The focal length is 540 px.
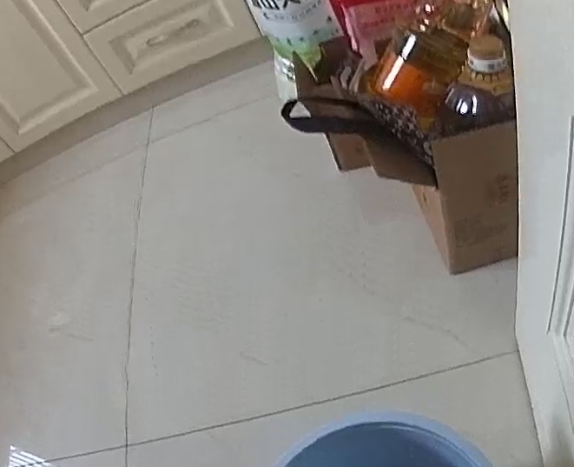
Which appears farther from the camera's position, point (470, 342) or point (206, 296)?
point (206, 296)

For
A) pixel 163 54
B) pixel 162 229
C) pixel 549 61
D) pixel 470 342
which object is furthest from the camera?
pixel 163 54

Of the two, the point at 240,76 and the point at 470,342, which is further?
the point at 240,76

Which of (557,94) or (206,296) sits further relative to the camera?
(206,296)

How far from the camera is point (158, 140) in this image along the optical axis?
4.572 ft

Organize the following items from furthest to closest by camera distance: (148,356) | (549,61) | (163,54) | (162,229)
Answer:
(163,54) → (162,229) → (148,356) → (549,61)

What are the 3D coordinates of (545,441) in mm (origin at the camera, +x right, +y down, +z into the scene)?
(339, 261, 601)

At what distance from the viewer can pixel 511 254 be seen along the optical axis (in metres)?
0.847

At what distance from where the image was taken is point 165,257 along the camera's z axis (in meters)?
1.127

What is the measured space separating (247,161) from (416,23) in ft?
1.900

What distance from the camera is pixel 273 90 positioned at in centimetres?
134.5

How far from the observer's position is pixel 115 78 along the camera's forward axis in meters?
1.420

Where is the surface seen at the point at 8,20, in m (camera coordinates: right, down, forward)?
(-0.732, -0.592, 1.207)

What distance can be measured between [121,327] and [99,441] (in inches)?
9.55

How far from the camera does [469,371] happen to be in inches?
30.45

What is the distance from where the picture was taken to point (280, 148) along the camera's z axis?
1205 mm

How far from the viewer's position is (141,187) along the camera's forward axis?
4.260ft

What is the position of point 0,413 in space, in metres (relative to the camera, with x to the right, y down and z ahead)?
(-0.666, 0.383, 1.052)

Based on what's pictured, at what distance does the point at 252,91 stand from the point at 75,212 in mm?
559

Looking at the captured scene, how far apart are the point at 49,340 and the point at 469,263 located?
0.904 meters

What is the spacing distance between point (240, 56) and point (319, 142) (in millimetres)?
422

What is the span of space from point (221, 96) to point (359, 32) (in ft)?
1.913

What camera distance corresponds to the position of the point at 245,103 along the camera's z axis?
1.349 meters
